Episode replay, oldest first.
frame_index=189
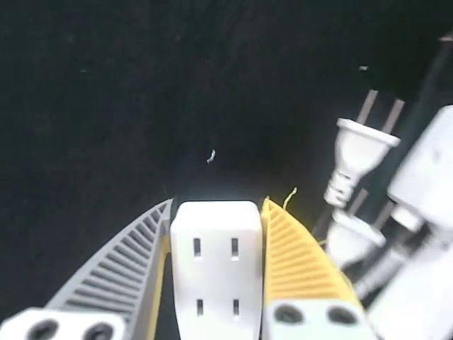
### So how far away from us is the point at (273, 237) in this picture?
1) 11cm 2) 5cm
1) 11cm

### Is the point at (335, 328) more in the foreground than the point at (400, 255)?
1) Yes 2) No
1) Yes

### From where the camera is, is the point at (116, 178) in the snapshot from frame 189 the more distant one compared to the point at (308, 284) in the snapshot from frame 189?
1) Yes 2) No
1) Yes

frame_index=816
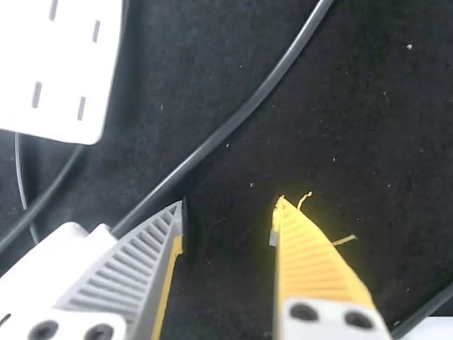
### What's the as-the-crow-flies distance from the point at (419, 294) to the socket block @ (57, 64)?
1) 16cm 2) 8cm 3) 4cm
1) 16cm

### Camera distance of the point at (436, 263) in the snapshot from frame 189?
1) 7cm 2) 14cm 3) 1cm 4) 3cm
2) 14cm

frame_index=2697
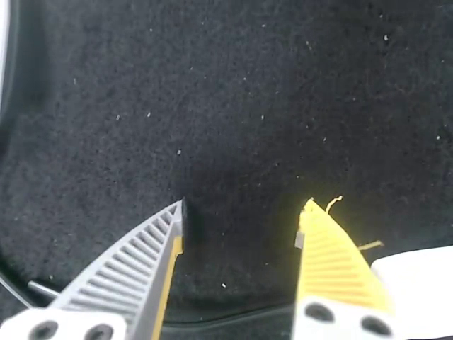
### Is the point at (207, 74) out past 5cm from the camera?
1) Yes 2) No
1) Yes

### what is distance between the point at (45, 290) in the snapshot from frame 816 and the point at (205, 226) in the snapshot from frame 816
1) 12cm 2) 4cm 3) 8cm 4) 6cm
4) 6cm

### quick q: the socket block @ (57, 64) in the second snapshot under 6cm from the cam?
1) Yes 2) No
2) No

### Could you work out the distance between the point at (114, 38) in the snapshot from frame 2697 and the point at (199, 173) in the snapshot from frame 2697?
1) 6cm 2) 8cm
1) 6cm

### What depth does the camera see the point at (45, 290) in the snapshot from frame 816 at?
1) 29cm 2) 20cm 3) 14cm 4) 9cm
4) 9cm

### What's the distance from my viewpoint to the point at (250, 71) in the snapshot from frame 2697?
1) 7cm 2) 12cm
2) 12cm

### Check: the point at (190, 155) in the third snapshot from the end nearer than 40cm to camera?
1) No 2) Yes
2) Yes

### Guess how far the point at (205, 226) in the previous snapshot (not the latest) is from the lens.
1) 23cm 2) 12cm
2) 12cm

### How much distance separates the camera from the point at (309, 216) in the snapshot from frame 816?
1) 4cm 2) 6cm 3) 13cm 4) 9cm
3) 13cm

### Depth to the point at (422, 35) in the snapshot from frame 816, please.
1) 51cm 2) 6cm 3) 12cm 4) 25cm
3) 12cm

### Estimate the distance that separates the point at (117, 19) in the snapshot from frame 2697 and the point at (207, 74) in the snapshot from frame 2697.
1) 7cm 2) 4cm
2) 4cm

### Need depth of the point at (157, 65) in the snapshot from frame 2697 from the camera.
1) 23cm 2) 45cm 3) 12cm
3) 12cm

